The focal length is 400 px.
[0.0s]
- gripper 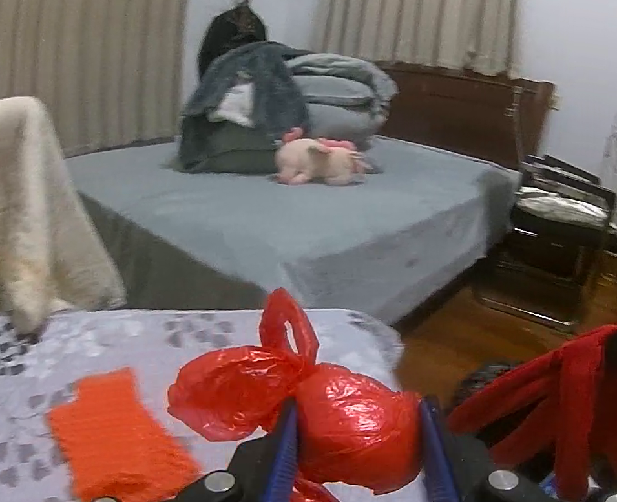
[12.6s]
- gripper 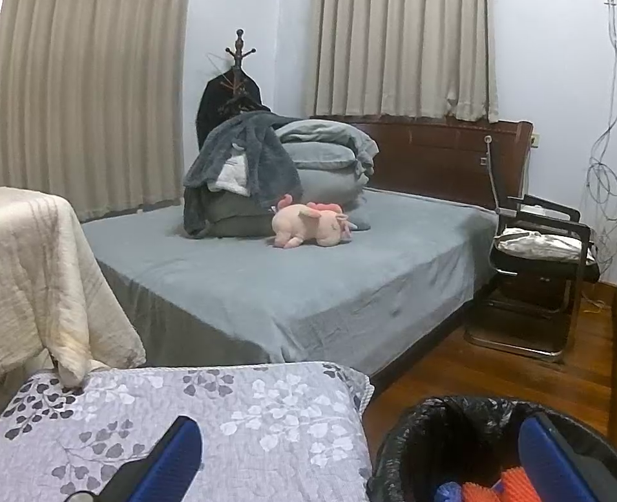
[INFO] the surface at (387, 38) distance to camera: 2.56 m.
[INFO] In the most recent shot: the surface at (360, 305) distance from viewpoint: 1.10 m.
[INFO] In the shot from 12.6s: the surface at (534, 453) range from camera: 0.09 m.
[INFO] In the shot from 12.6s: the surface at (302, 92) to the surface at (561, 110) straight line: 2.07 m.
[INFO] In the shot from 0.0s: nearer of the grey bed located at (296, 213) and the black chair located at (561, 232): The grey bed.
